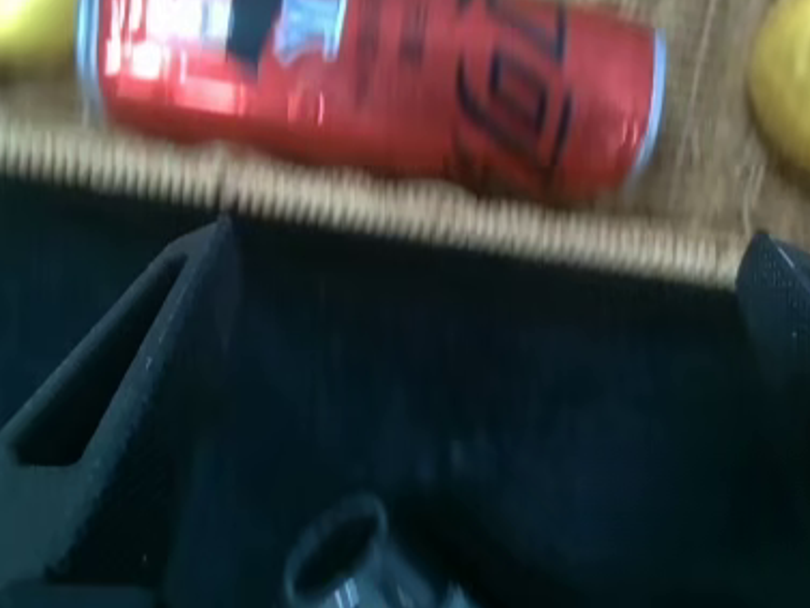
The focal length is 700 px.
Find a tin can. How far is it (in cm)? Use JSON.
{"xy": [392, 71], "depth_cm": 17.7}
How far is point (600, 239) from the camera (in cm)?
17.7
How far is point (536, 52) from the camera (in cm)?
17.9
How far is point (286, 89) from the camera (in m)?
0.176
